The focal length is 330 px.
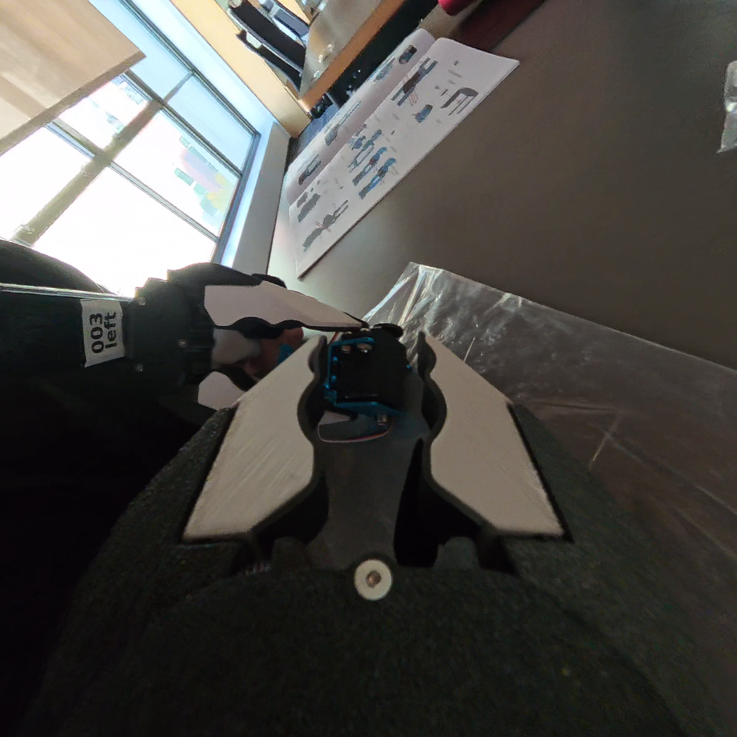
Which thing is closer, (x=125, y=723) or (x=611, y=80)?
(x=125, y=723)

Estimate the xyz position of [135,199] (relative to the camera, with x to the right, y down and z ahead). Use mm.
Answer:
(-1625, -1186, 2349)

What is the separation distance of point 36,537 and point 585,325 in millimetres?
323

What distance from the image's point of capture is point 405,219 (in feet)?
0.96

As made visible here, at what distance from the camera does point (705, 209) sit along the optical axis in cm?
13.6

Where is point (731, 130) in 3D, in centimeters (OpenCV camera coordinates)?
(16.1, -10.6, 14.1)

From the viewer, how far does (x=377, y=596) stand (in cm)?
5.1

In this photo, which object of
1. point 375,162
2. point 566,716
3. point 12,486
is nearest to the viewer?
point 566,716

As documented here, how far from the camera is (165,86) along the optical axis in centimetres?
320.8

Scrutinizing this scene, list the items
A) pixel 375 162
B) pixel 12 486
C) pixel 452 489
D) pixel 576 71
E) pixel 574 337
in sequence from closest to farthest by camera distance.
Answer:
pixel 452 489 < pixel 574 337 < pixel 12 486 < pixel 576 71 < pixel 375 162

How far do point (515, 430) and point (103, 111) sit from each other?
3604mm

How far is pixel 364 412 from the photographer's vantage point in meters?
0.18

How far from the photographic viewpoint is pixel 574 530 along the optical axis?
0.201 feet

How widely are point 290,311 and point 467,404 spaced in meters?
0.12

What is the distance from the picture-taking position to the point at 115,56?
7.990ft

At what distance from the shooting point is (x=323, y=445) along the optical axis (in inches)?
9.19

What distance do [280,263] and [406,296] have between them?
274mm

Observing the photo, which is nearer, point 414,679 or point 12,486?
point 414,679

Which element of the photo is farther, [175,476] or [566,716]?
[175,476]

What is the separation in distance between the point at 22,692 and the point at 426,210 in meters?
0.39

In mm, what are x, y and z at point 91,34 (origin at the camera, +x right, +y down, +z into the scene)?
(-1928, -2340, 2355)

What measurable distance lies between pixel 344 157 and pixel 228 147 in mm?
4085

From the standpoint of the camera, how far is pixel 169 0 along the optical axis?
3276mm
